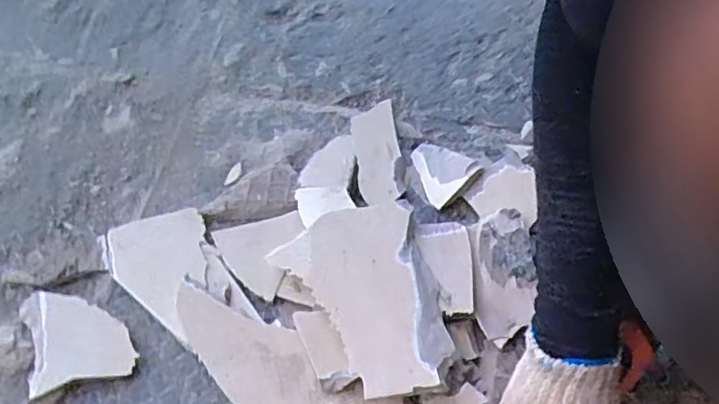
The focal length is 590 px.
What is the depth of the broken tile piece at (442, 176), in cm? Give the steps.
Edges: (417, 146), (463, 192)
Physical size: about 7.2 cm
Size in the image = sqrt((463 - 417)^2 + (192 - 146)^2) = 65 px
Depth = focal length * physical size / size in the image = 590 * 7.2 / 65 = 65.4 cm
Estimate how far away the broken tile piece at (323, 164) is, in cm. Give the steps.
Edges: (300, 173), (353, 172)
Physical size: about 6.0 cm
Size in the image = sqrt((353 - 300)^2 + (173 - 172)^2) = 53 px
Depth = focal length * physical size / size in the image = 590 * 6.0 / 53 = 66.8 cm
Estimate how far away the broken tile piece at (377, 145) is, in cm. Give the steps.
Edges: (376, 104), (390, 201)
Physical size: about 11.2 cm
Size in the image = sqrt((390 - 376)^2 + (201 - 104)^2) = 98 px
Depth = focal length * physical size / size in the image = 590 * 11.2 / 98 = 67.4 cm
